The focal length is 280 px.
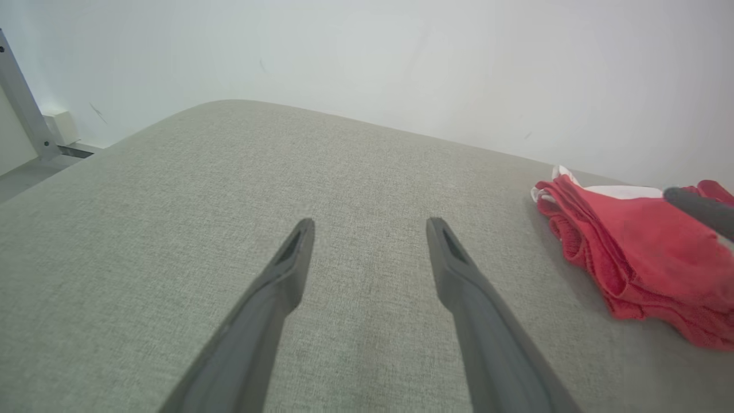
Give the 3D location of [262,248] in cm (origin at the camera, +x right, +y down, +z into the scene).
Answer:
(-7.9, 2.3, 20.4)

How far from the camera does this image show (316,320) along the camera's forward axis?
17.3 centimetres

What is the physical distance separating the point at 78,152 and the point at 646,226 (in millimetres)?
1110

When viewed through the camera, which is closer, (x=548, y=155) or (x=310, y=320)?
(x=310, y=320)

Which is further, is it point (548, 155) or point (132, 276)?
point (548, 155)

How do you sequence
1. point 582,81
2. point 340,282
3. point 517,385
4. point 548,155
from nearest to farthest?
1. point 517,385
2. point 340,282
3. point 582,81
4. point 548,155

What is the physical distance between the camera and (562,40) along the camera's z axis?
0.495 meters

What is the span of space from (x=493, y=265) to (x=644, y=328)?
127 millimetres

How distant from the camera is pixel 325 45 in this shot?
54.4 centimetres

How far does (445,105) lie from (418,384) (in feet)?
1.850

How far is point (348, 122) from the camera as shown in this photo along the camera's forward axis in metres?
0.427

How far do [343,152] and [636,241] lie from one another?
11.55 inches

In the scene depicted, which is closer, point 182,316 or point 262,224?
point 182,316

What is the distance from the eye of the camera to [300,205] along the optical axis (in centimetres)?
24.3

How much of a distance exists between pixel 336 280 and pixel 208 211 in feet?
0.410

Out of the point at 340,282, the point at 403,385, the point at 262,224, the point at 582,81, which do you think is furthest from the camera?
the point at 582,81

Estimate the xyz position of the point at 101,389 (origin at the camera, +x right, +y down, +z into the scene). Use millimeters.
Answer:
(-135, 87, 128)

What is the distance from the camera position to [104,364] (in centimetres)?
13.5

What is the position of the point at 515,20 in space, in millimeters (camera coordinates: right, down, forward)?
(272, -364, 489)

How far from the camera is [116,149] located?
0.970ft

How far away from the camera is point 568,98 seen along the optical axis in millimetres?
549

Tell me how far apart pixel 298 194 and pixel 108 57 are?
70.6cm

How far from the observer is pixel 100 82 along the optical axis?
612mm
